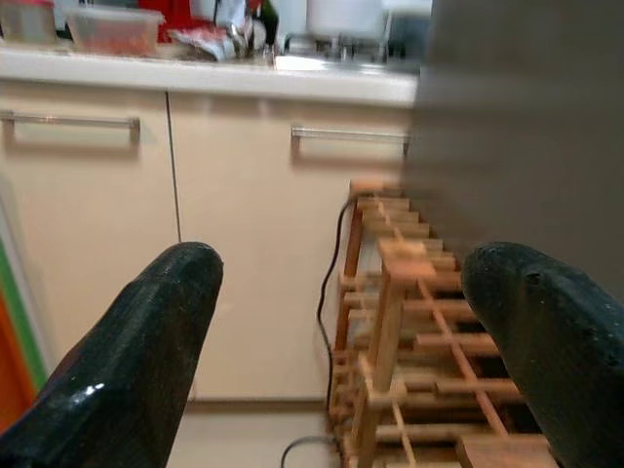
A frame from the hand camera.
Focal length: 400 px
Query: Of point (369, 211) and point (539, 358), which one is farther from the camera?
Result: Point (369, 211).
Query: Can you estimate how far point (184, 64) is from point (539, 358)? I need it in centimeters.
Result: 60.9 cm.
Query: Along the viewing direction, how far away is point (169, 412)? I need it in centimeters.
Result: 7.1 cm.
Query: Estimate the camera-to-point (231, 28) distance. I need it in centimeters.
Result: 67.6 cm.
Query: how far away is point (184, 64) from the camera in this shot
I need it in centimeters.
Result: 57.2 cm.
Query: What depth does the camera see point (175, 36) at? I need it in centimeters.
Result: 62.5 cm.
